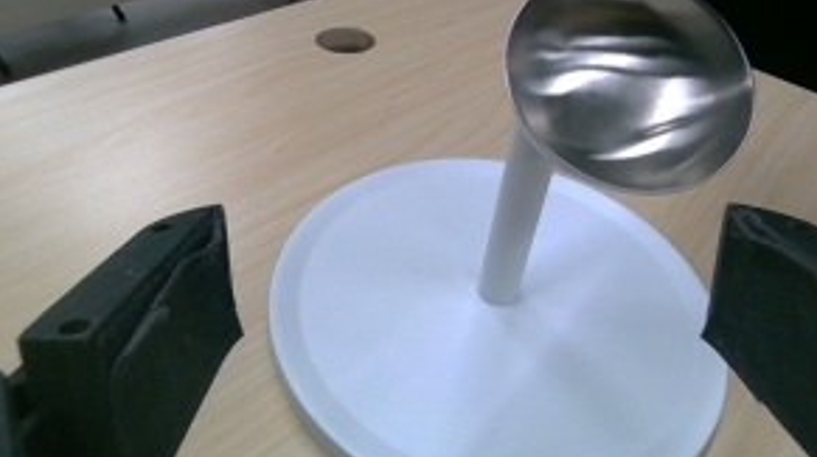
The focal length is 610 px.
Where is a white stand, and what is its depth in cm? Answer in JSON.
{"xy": [517, 416], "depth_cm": 24.1}
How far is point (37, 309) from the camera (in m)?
0.270
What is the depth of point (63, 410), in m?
0.063
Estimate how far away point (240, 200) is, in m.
0.341
